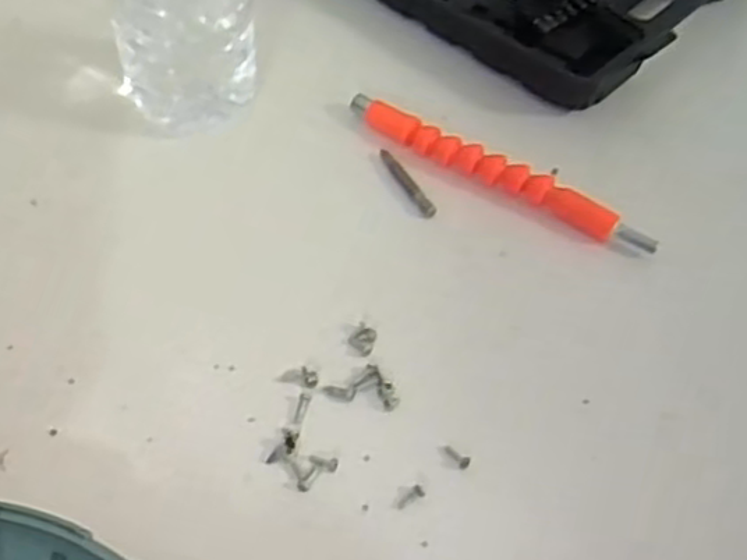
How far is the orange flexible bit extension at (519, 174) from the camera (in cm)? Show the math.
Endpoints: (351, 100), (658, 246)
True size ≈ 17.0 cm
Apparent size = √((658 − 351)² + (246 − 100)²) = 340 px
Focal length ≈ 920 px
Distance = focal length × true size / apparent size = 920 × 17.0 / 340 = 46.0 cm
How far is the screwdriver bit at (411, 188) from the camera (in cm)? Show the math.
Endpoints: (381, 149), (433, 217)
True size ≈ 4.3 cm
Apparent size = √((433 − 381)² + (217 − 149)²) = 86 px
Distance = focal length × true size / apparent size = 920 × 4.3 / 86 = 46.0 cm
